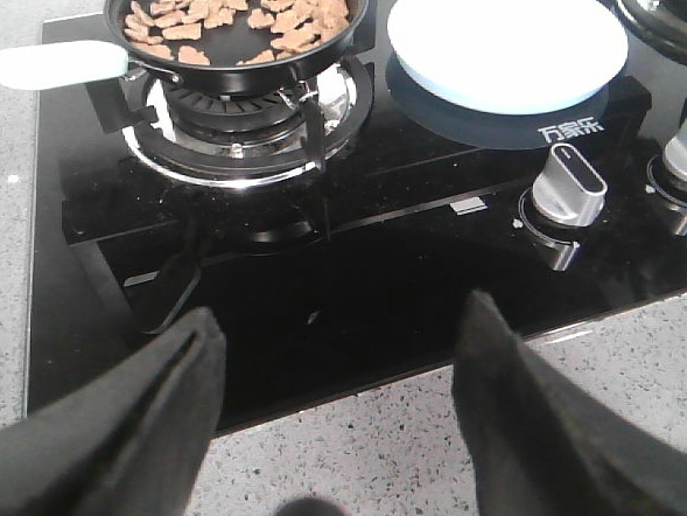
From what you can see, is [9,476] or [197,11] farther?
[197,11]

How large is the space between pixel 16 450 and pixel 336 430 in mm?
223

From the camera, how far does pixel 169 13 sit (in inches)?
15.09

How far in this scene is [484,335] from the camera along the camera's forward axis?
0.106 m

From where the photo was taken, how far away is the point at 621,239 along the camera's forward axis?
1.122ft

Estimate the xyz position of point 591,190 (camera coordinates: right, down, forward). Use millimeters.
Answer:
(139, -38, 319)

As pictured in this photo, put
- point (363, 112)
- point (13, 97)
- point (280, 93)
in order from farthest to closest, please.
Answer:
point (13, 97)
point (363, 112)
point (280, 93)

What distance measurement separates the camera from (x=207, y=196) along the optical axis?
0.369 meters

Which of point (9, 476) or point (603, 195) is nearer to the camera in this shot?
point (9, 476)

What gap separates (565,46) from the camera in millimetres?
453

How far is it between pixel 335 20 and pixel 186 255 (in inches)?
7.10

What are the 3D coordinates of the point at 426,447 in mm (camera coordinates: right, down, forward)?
(39, 89, 275)

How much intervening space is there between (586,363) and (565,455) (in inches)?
9.53

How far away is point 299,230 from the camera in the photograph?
35.1 centimetres

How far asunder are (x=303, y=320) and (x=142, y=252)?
0.109m

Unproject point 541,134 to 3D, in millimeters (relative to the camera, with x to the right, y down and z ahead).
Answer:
(140, -87, 400)

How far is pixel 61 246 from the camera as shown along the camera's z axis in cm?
34.8

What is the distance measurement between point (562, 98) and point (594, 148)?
4.6 cm

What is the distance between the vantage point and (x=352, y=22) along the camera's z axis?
341 mm

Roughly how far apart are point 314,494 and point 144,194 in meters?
0.216

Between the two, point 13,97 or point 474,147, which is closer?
point 474,147

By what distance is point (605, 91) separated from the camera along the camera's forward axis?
428 millimetres

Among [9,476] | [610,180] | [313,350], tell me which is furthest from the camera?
[610,180]
